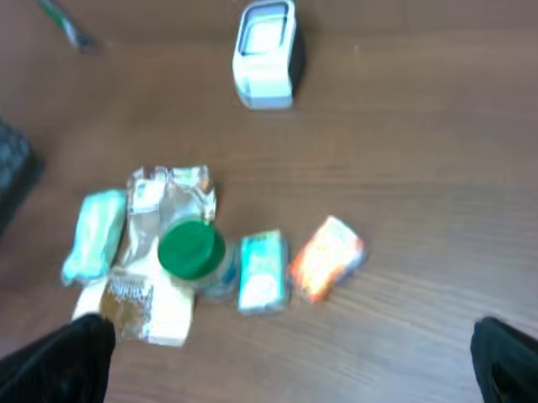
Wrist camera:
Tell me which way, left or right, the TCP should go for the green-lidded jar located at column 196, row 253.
left
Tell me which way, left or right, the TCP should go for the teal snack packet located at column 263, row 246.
left
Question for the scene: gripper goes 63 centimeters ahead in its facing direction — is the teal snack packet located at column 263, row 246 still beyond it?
no
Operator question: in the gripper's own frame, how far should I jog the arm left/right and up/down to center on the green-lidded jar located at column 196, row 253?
0.102 meters left / 0.124 meters down
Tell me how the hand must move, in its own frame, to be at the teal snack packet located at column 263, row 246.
0.041 meters left / 0.141 meters down / 0.270 meters forward
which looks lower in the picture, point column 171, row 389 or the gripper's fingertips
point column 171, row 389
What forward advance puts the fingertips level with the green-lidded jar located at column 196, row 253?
0.229 meters
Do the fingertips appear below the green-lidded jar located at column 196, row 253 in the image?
yes
